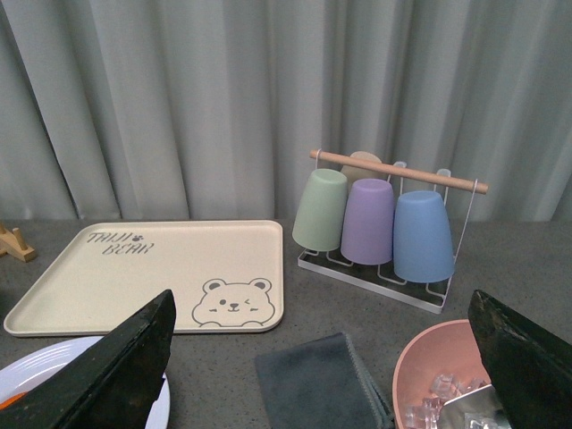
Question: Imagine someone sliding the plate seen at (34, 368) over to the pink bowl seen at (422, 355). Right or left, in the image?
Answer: Right

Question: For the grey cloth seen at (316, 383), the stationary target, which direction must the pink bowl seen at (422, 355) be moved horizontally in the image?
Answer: Left

